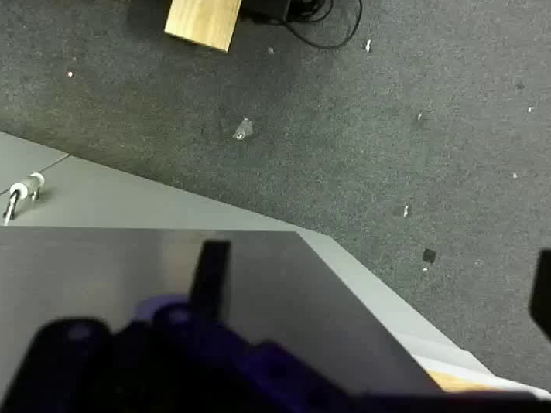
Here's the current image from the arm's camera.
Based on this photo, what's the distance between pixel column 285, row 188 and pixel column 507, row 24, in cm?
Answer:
It's about 67.3 centimetres.
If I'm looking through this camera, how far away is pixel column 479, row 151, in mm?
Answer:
The camera is 1449 millimetres from pixel column 479, row 151.
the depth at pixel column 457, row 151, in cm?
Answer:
The camera is 143.8 centimetres from pixel column 457, row 151.
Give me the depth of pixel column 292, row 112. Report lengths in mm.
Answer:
1340 millimetres, roughly.
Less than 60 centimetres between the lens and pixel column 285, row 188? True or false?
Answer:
false
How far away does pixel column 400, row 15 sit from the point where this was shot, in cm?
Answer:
The depth is 134.8 centimetres.
